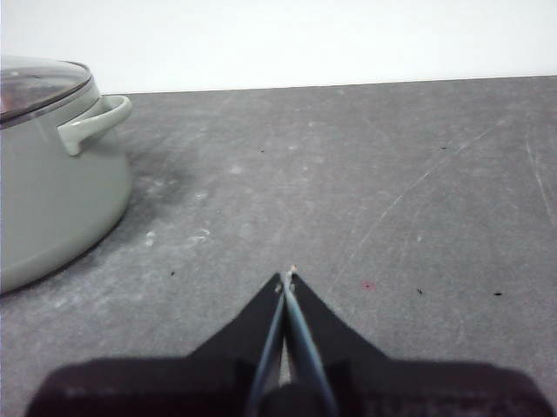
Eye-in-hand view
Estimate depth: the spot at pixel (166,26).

72.7 cm from the camera.

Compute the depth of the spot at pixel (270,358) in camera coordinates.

Roughly 9.3 cm.

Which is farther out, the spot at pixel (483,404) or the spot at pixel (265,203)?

The spot at pixel (265,203) is further away.

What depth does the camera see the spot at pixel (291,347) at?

Estimated at 11.0 cm.

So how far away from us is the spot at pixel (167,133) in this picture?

That's 59.9 cm.

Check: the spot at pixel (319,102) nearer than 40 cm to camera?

no

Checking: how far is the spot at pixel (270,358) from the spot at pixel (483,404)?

My estimate is 5.1 cm.

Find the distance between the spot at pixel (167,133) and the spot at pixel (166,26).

25.8 cm or so.

